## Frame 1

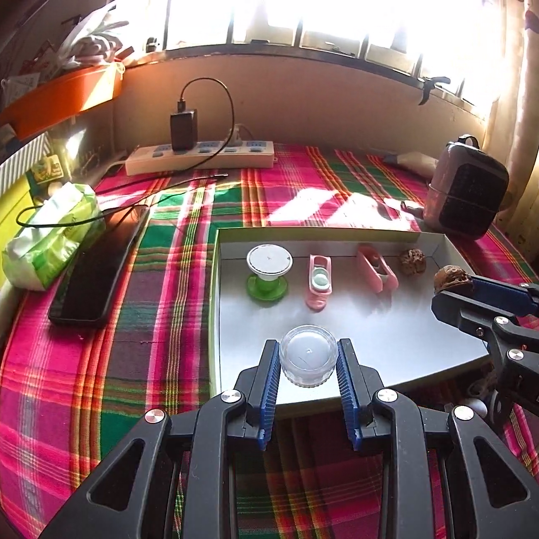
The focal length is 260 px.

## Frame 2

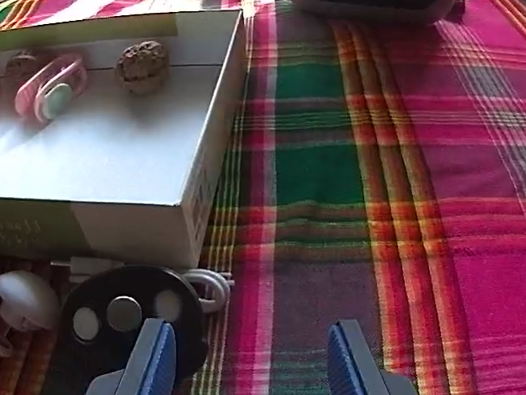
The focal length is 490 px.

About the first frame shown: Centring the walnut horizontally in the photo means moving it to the left.
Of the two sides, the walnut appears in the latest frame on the left.
